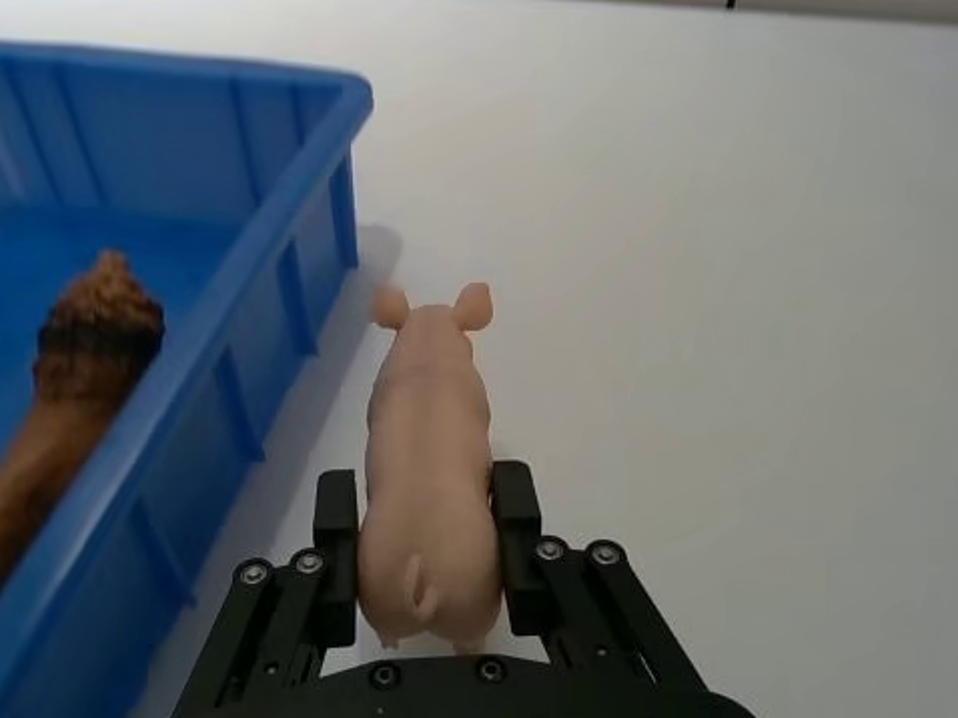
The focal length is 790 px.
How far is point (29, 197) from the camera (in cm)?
34.3
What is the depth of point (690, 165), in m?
0.356
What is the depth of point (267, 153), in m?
0.301
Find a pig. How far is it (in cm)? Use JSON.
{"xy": [429, 576], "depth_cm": 14.8}
